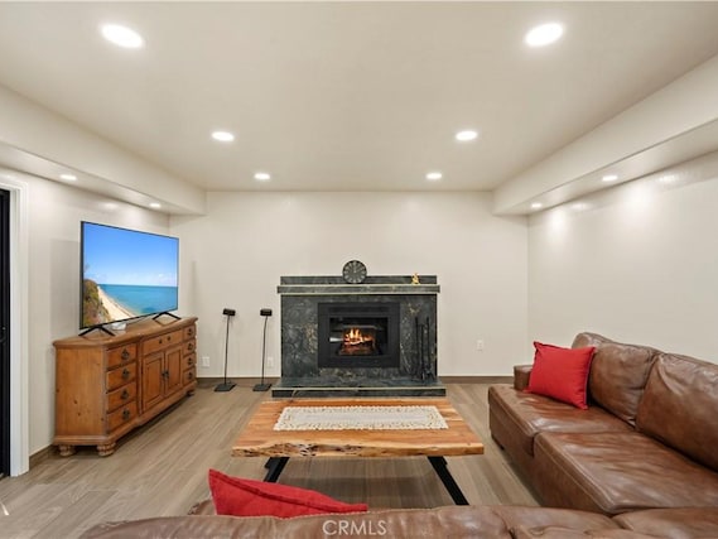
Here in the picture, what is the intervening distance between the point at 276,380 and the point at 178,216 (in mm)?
2494

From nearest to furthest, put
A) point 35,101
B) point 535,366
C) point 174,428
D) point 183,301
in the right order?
point 35,101 < point 535,366 < point 174,428 < point 183,301

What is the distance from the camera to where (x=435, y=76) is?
183 centimetres

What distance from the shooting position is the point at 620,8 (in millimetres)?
1370

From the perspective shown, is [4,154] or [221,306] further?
[221,306]

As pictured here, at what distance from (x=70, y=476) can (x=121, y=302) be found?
139 centimetres

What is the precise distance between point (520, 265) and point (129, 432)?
15.3ft

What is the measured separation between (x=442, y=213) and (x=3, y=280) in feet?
14.1

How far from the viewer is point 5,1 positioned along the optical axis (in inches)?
53.0

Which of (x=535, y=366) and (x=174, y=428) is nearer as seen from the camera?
(x=535, y=366)

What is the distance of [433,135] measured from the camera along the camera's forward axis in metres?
2.64

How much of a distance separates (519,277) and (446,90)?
3251 mm

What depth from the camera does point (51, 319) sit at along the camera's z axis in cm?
277

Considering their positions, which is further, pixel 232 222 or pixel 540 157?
pixel 232 222

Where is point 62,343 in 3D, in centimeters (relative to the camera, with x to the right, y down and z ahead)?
(-232, 58, 270)

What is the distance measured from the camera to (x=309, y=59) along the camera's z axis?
1.68 metres

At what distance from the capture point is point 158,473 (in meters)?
2.51

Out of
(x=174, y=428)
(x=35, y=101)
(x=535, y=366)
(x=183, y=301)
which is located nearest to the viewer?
(x=35, y=101)

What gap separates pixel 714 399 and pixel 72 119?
416 cm

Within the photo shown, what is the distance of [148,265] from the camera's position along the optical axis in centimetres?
358

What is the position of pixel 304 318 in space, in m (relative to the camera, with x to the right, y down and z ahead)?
(-0.68, 0.62, 4.34)

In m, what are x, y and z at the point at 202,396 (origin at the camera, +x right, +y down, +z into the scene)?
(-1.84, 1.50, 4.06)

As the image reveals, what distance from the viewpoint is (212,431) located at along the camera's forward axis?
3.20 meters
